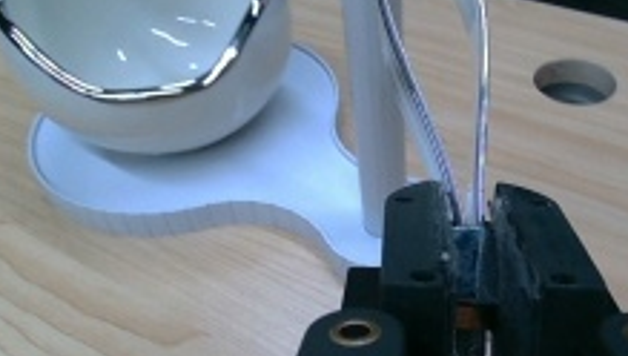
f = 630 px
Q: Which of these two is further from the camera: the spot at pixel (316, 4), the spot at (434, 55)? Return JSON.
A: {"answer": "spot at pixel (316, 4)"}
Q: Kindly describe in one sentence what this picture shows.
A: A black gripper holds an item with two thin, shiny strands rising from it, in front of a white, rounded vessel with a silver rim and a pale upright post on a curvy-edged base, all above a wood-grain surface.
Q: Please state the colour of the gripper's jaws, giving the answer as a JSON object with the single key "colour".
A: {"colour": "black"}
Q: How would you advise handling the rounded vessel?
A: It should be supported gently around its smooth outer body, avoiding hard pressure on the rim.
